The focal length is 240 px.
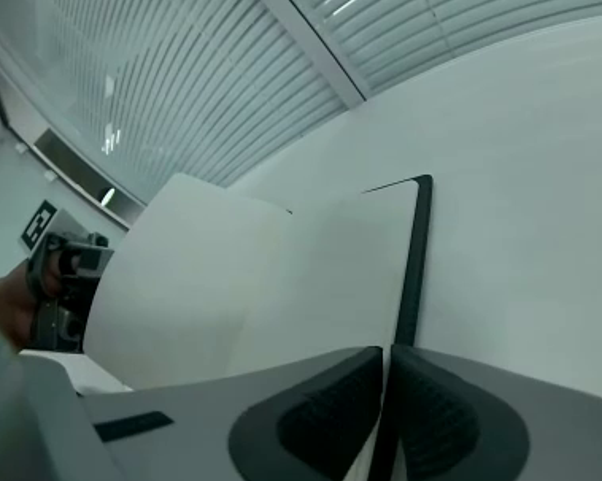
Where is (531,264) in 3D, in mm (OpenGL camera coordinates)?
(113, -15, -84)

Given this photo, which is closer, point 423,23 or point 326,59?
point 423,23

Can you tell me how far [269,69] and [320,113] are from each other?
0.411ft

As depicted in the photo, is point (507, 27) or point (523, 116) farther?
point (507, 27)

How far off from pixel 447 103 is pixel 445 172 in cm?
10.2

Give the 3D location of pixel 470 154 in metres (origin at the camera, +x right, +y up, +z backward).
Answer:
(0.126, 0.067, -0.144)

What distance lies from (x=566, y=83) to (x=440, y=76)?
154 millimetres

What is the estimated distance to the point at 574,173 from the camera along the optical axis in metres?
0.077

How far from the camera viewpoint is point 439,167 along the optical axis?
0.165 metres

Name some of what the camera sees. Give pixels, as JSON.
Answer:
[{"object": "black cover", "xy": [413, 256]}]

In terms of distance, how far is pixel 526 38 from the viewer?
0.475 feet

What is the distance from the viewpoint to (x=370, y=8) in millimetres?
243

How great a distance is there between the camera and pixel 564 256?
0.232 ft

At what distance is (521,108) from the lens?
0.399ft

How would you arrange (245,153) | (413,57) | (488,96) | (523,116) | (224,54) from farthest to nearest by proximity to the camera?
(245,153) > (224,54) > (413,57) > (488,96) > (523,116)

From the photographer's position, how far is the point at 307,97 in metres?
0.411

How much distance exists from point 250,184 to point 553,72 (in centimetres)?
54.7

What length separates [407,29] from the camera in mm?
245
